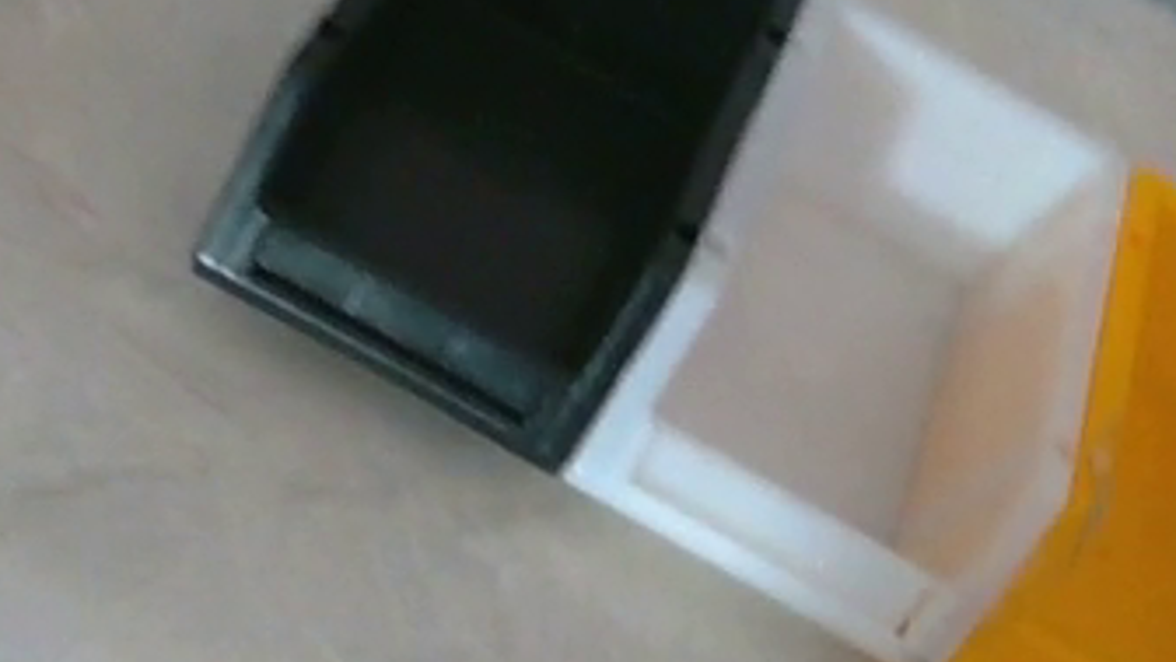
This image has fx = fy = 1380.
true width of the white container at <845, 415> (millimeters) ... 120
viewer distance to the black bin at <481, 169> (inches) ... 18
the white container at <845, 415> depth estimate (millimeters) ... 463
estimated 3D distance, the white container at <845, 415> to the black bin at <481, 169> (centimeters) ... 15
